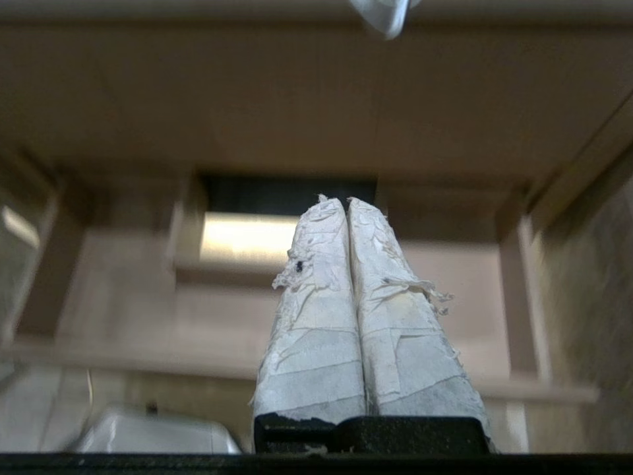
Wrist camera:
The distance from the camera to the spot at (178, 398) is 1.016 m.
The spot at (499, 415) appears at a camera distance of 0.967 m.
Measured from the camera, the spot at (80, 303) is 0.865 m away.
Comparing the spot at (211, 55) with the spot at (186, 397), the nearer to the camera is the spot at (211, 55).
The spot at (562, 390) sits 0.577 m from the camera.
